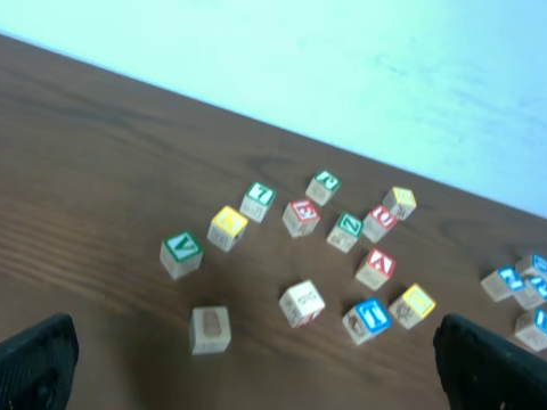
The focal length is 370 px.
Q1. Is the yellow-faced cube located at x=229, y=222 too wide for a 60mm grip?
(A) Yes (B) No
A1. (B) No

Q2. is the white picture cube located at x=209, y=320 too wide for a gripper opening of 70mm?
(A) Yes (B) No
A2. (B) No

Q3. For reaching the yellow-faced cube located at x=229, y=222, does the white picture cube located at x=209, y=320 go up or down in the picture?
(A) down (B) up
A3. (B) up

